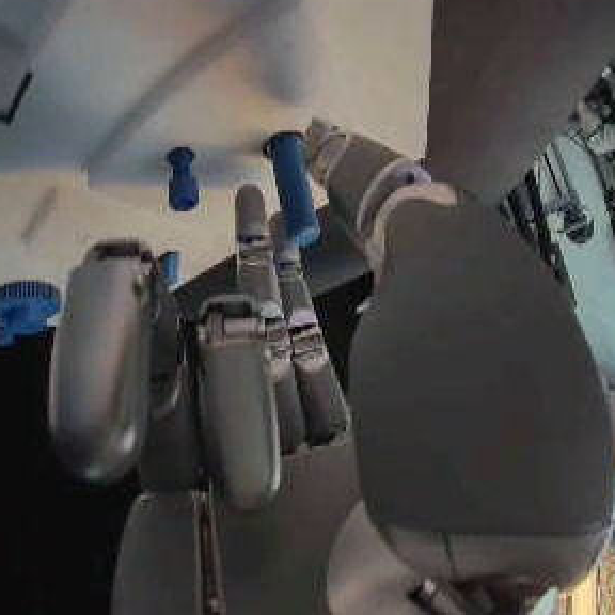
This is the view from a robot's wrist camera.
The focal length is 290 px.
Input: Find the depth of the small blue peg @ [291, 184]. Measure in inches.
Output: 5 inches.
Input: depth from camera for pixel [543, 67]
Measure in inches.
Output: 5 inches.
Input: What's the camera's distance to pixel [509, 5], in inches?
Output: 3 inches.
Input: From the camera, how far is pixel [182, 184], in inches?
Output: 4 inches.
